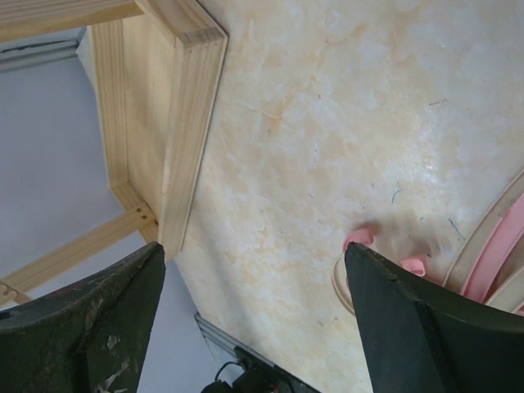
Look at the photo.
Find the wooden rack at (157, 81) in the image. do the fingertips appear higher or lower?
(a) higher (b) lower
b
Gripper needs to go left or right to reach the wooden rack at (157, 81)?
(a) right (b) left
b
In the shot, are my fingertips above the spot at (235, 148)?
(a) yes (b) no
b
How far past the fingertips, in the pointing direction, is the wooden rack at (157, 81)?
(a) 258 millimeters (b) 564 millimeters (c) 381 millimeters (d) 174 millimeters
c
